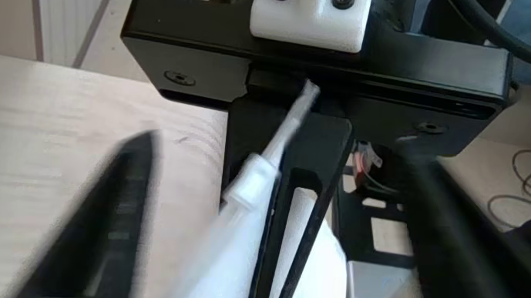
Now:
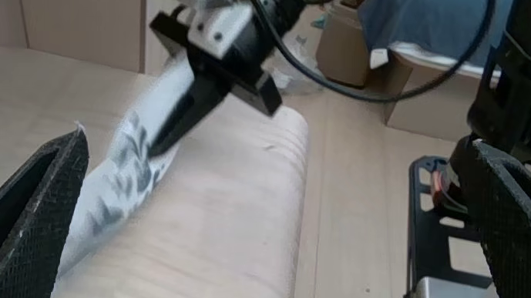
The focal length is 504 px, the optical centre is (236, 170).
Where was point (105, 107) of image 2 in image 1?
[2, 102]
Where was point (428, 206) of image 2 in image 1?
[351, 188]
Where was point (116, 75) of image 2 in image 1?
[10, 63]
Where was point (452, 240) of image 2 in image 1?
[374, 221]
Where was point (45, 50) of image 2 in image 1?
out of view
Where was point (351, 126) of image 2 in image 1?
hidden
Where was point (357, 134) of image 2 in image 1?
hidden
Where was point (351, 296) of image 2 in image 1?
hidden
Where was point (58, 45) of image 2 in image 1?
out of view
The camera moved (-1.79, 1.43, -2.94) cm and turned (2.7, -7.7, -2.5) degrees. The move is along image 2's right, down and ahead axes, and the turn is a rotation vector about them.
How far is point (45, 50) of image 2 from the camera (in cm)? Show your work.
Match in image 1: out of view, so can't triangulate
Depth ≈ 53.3 cm
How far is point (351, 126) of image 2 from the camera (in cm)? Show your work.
Match in image 1: hidden, so can't triangulate
Depth ≈ 179.7 cm
